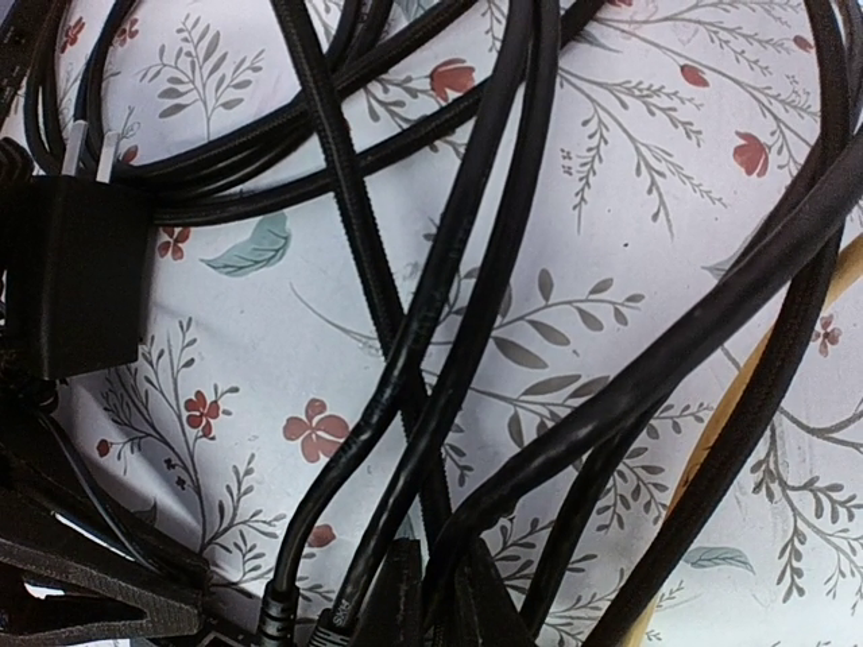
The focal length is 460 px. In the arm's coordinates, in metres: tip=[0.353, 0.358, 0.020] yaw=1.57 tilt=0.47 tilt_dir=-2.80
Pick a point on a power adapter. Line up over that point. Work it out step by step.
Power adapter: pixel (78, 229)
Going straight down, the gripper lands at: (440, 556)
Error right in the picture: about -0.087 m
Error up in the picture: about 0.077 m
Picture right, in the arm's axes = (cos(yaw), sin(yaw)) = (cos(1.57), sin(1.57)) = (0.001, 1.000)
Picture up, in the arm's axes = (-sin(yaw), cos(yaw)) = (-1.000, 0.001)
Move = error right * picture right + error up * picture up = -0.087 * (0.001, 1.000) + 0.077 * (-1.000, 0.001) = (-0.077, -0.087) m
Target = tip + move = (0.353, 0.358) + (-0.077, -0.087) = (0.276, 0.271) m
Length of the move = sqrt((-0.077)^2 + (-0.087)^2) = 0.116 m
Lined up already (within 0.02 m)? 0.116 >= 0.02, so no
